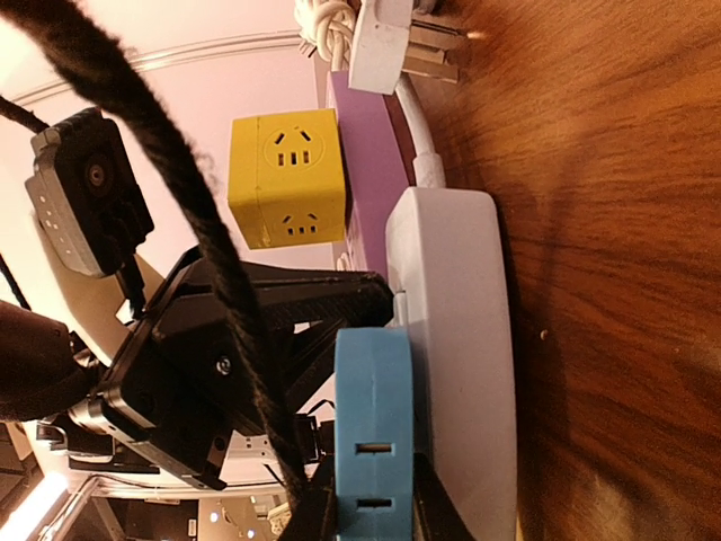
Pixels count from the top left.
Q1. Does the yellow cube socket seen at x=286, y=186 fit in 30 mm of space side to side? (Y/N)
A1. N

